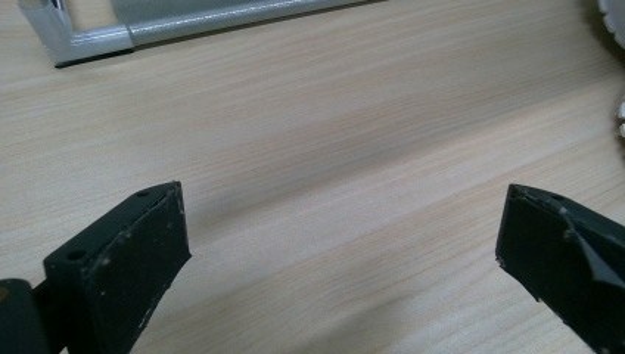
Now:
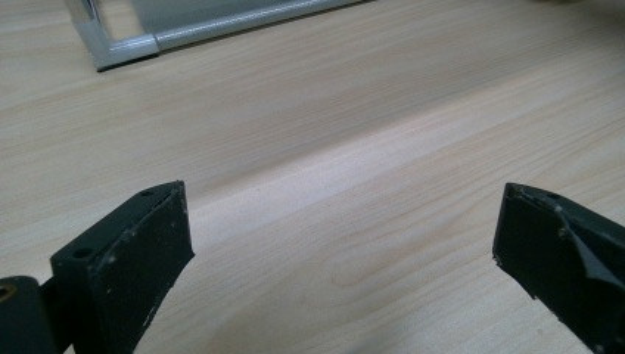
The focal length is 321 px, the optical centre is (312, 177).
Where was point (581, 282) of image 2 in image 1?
on the gripper
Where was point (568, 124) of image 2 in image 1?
[600, 169]
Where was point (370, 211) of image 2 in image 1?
[374, 271]
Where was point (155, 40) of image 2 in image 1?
[129, 33]
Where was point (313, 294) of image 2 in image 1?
out of view
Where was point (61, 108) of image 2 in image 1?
[5, 113]
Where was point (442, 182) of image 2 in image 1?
[458, 235]
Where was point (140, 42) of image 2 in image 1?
[109, 34]
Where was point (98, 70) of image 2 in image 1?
[56, 65]
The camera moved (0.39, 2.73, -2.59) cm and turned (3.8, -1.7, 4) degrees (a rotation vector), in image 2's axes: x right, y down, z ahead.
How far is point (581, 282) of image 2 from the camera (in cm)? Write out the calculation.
Same point in image 1: it moves with the camera, so can't triangulate
Depth ~ 6.4 cm
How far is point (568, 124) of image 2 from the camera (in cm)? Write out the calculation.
Same point in image 1: (600, 169)
Lens distortion: small
Without the rotation = (600, 169) rotated by (-3.8, 1.7, -4) degrees = (617, 169)
Shift in x = 617 - 568 = 49 px
Pixels from centre = 617 - 312 = 305 px
Depth = (focal length * move right - pixels from centre * move ahead) / shift = (321 * 0.39 - 305 * (-2.59)) / 49 = (125.19 - (-789.95)) / 49 = 915.14 / 49 = 18.7 cm
